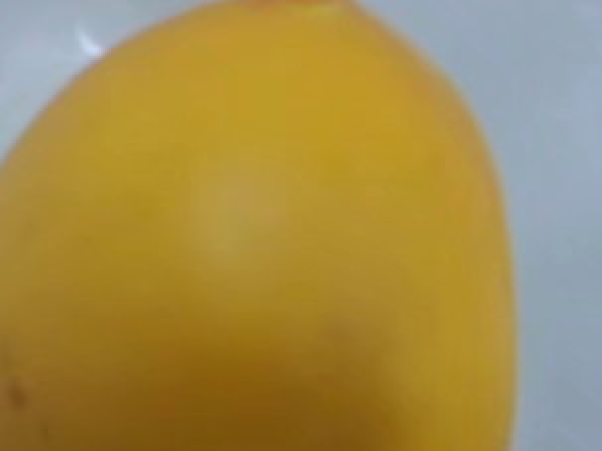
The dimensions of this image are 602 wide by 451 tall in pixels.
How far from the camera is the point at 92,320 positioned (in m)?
0.078

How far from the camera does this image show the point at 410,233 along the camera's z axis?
8.8 centimetres

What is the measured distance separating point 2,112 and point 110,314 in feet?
0.314

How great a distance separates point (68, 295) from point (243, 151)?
0.062 feet

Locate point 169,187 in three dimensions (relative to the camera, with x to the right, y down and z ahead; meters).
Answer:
(-0.011, -0.003, 0.080)

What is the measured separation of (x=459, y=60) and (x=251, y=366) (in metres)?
0.096

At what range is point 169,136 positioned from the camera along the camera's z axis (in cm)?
8.2

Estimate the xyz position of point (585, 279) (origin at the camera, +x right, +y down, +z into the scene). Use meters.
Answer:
(0.045, 0.009, 0.165)

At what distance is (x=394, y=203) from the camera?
87mm

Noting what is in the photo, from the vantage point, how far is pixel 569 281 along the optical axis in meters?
0.166

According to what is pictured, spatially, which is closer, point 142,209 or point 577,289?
point 142,209

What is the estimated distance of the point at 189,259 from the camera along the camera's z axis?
7.8cm

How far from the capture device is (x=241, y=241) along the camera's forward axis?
7.9 cm

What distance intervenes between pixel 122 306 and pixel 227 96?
0.020m

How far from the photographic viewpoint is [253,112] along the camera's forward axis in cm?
8.4

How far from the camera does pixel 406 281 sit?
0.283 feet

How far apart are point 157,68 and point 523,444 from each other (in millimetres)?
109

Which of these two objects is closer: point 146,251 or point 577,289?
point 146,251

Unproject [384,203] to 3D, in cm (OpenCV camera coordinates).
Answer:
(0.7, -0.2, 8.6)
